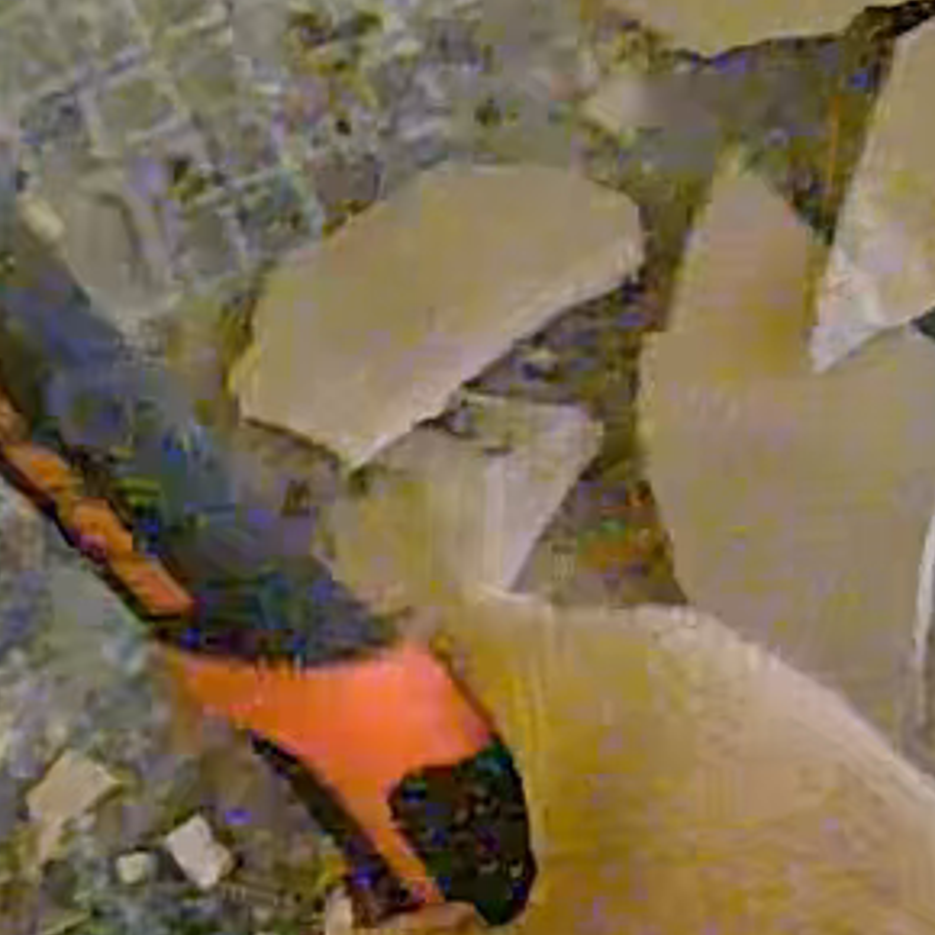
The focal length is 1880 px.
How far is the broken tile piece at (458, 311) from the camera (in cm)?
43.8
